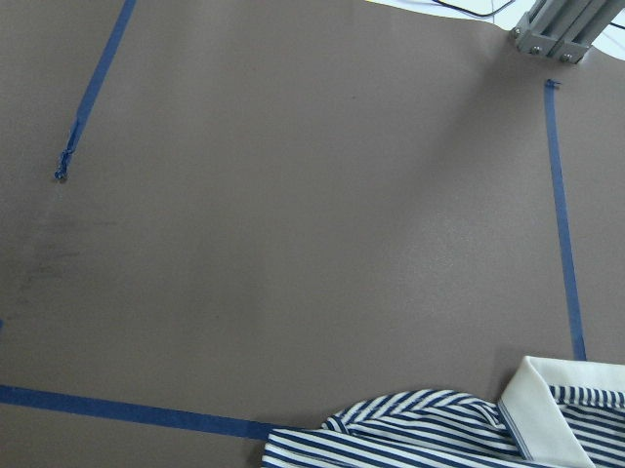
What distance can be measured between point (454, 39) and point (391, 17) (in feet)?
0.218

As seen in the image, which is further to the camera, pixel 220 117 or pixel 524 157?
pixel 524 157

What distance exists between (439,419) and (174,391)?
0.172m

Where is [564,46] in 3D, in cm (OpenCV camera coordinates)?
(24.3, -18.4, 43.7)

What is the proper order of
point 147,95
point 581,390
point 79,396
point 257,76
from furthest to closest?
point 257,76 > point 147,95 > point 581,390 > point 79,396

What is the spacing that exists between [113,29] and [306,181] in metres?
0.218

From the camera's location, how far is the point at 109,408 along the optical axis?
10.89 inches

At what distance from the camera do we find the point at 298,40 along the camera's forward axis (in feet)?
1.373

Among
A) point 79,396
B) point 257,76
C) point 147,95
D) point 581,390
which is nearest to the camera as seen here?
point 79,396

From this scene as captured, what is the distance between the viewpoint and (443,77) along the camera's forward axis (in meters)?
0.427

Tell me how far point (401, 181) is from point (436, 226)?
46 mm

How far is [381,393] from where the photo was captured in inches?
11.89

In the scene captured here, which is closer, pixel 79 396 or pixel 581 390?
pixel 79 396

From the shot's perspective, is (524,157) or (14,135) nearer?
(14,135)

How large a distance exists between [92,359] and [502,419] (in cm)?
27.0

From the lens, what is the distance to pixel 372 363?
30.9cm

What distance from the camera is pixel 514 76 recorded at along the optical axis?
1.447 ft

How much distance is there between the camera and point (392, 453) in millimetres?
284

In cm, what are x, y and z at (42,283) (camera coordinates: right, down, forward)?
(-17.9, 3.1, 30.0)

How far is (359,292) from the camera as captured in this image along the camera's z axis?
329 millimetres

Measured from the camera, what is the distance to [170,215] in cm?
33.2

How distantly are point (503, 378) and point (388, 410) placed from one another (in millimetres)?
89

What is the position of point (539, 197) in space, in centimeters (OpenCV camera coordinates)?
(19.3, -3.4, 38.7)
